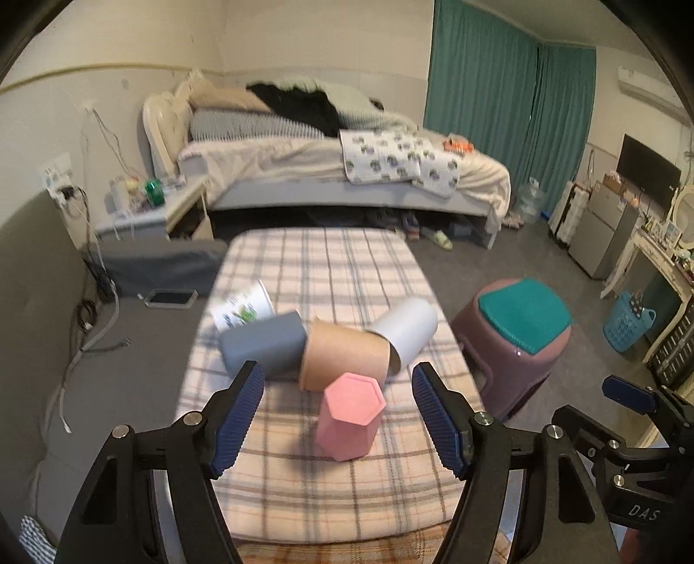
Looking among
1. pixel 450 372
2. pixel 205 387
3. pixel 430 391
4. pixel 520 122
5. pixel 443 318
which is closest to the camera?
pixel 430 391

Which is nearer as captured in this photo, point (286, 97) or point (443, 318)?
point (443, 318)

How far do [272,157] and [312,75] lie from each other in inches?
64.54

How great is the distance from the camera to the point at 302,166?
123.3 centimetres

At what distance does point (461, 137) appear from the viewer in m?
1.51

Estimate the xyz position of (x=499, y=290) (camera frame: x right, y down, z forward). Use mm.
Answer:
(392, -18, 558)

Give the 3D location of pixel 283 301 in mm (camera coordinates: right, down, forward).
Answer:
(-88, 6, 430)

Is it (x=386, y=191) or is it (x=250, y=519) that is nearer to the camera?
(x=250, y=519)

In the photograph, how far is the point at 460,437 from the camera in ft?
0.22

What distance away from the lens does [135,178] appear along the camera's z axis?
967 millimetres

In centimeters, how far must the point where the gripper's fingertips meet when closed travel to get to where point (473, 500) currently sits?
9.4

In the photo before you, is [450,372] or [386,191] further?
[386,191]

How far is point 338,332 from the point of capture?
284 millimetres

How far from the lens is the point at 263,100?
1.20 meters

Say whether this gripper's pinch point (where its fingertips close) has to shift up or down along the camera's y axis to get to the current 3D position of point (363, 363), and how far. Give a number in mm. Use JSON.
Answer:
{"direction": "down", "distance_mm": 33}

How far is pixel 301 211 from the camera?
1.79 metres

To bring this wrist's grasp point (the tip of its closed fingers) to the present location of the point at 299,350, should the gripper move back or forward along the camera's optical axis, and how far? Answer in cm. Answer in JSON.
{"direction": "forward", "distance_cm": 16.4}

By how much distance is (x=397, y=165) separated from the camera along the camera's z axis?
123.9 cm

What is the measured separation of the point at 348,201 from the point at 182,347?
1104mm

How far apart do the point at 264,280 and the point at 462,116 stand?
313.7 centimetres

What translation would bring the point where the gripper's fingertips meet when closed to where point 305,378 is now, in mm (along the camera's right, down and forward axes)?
(-32, 48, 135)

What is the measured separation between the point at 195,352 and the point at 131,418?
0.32m

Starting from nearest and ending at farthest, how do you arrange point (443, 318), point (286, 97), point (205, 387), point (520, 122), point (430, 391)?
point (430, 391) → point (205, 387) → point (443, 318) → point (286, 97) → point (520, 122)

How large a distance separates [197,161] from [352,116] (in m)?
0.98

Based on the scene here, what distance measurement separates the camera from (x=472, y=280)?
4.475 feet

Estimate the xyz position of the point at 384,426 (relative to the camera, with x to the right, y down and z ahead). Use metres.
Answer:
(0.056, 0.149, 0.282)

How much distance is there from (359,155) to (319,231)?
84.0cm
